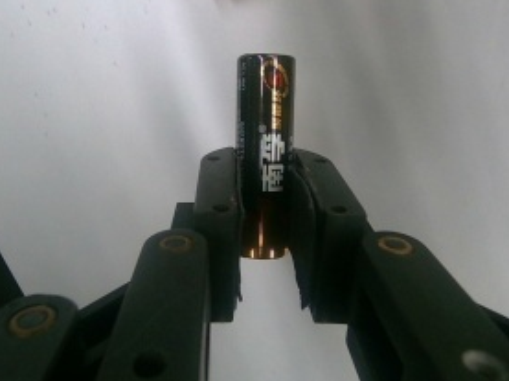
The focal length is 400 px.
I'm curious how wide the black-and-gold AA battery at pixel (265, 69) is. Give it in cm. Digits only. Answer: 1.4
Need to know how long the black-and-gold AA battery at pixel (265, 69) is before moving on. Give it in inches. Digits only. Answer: 2.1
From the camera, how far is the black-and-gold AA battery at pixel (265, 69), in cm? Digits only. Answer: 9.7
